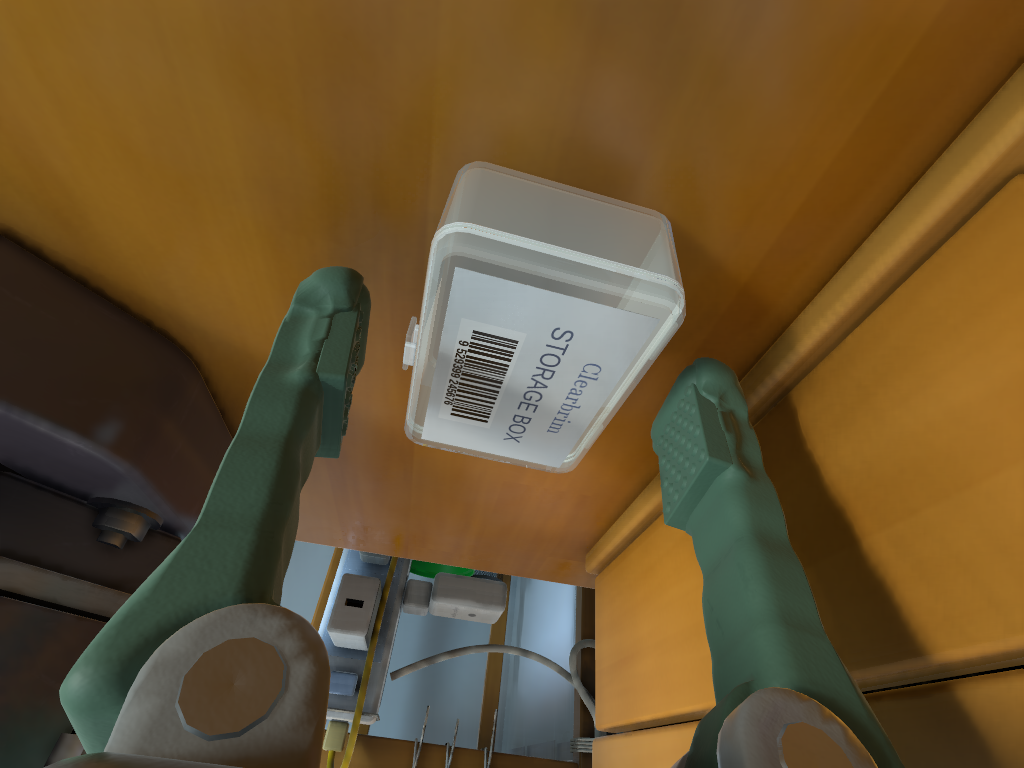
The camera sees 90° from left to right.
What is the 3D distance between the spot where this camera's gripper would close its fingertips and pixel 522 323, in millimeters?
24

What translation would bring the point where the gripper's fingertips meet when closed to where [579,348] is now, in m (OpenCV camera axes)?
(0.013, -0.003, -0.018)

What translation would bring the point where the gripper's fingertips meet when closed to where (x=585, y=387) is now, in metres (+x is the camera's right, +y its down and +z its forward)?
(0.016, 0.006, -0.007)

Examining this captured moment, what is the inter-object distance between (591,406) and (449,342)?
4.1 centimetres

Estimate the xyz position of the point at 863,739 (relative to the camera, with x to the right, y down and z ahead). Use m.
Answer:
(0.045, 0.045, 0.065)

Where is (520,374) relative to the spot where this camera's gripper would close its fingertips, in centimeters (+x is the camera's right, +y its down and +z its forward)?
(-0.1, 0.3, -0.9)

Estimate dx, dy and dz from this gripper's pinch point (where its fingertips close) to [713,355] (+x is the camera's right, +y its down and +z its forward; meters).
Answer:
(0.061, -0.004, 0.027)

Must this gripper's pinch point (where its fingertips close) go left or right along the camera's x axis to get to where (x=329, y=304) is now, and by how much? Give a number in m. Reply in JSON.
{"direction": "left", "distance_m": 0.043}

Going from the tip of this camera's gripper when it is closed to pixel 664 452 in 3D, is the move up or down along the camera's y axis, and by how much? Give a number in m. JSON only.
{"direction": "down", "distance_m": 0.023}

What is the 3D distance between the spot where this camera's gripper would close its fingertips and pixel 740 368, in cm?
7.8

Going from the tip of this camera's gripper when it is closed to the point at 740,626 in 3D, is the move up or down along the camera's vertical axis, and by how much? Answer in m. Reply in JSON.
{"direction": "down", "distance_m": 0.044}

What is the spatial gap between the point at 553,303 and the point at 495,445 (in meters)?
0.061

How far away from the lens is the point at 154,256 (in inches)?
6.02

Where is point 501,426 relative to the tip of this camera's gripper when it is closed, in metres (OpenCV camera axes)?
(-0.006, 0.017, 0.010)

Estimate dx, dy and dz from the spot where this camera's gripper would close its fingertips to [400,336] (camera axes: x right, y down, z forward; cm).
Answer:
(-4.0, -1.0, 3.4)

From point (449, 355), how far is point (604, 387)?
39 mm

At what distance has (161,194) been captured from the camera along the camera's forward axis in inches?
5.33

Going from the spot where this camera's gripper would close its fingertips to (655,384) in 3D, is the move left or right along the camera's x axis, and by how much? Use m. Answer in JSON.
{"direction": "right", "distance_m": 0.047}

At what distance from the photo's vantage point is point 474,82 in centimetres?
10.6

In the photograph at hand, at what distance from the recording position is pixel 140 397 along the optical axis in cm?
17.0
